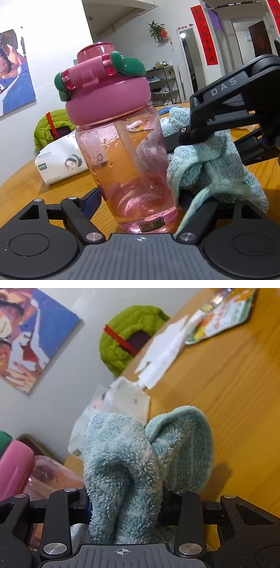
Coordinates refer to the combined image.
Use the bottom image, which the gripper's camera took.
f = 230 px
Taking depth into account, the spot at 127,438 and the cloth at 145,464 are 13mm apart.
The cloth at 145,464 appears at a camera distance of 92mm.
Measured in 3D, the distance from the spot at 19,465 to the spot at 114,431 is 106mm.
